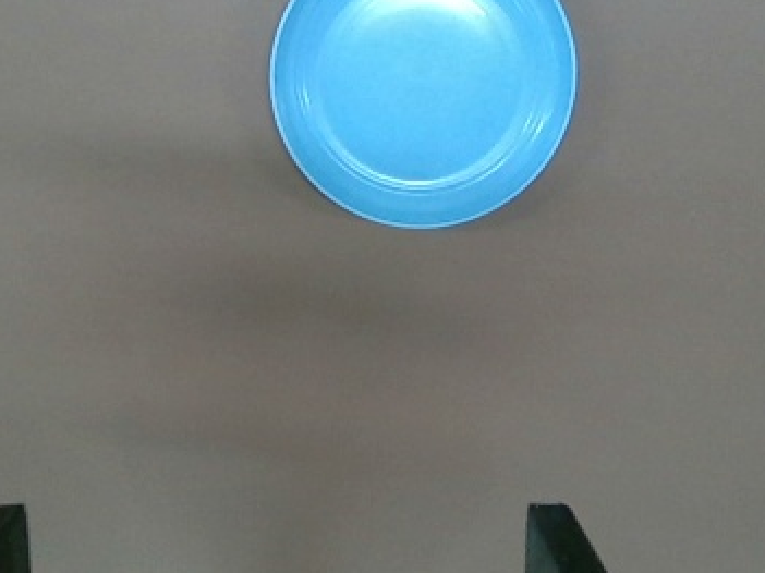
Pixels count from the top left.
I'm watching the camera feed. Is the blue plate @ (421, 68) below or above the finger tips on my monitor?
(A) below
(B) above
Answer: B
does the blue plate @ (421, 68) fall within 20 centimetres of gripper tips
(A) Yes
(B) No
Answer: B
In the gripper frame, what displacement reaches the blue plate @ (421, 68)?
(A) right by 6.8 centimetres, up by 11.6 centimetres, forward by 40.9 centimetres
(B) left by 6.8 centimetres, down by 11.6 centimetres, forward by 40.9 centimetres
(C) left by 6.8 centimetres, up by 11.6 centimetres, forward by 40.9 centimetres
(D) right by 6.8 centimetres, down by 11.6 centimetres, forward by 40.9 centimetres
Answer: A
